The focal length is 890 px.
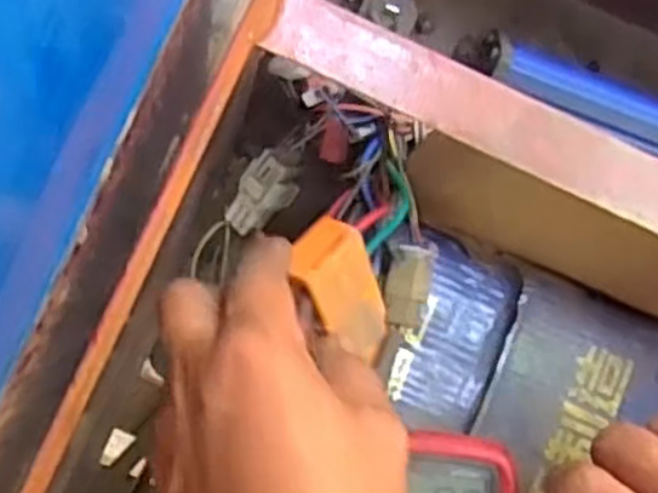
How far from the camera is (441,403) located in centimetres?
43.3

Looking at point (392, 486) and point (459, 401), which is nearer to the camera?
point (392, 486)

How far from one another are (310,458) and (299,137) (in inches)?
9.41

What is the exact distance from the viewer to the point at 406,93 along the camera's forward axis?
1.050ft

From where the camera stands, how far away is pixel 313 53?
31.7cm

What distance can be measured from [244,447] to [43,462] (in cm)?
7.8

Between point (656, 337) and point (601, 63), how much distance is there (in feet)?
0.45

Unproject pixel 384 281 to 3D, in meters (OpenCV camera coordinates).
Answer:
(0.025, 0.016, 0.408)

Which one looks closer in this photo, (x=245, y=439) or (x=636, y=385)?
(x=245, y=439)

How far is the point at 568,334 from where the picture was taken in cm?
44.1

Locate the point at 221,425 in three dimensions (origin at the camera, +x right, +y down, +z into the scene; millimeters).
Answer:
(-34, 57, 279)

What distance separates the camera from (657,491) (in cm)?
31.5

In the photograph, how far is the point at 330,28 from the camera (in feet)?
1.04

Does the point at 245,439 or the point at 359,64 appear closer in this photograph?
the point at 245,439

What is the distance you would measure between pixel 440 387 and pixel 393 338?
0.156ft

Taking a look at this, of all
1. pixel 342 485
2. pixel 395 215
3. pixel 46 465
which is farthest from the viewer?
pixel 395 215

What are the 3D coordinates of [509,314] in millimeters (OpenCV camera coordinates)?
(87, 33, 437)

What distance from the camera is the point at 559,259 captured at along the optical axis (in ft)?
1.44

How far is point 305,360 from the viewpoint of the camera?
29.5 centimetres

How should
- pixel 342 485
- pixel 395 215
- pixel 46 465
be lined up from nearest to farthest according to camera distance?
pixel 342 485, pixel 46 465, pixel 395 215

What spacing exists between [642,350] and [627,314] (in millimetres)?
19

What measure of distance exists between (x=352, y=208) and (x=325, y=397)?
0.16 meters

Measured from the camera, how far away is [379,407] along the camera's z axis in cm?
30.3
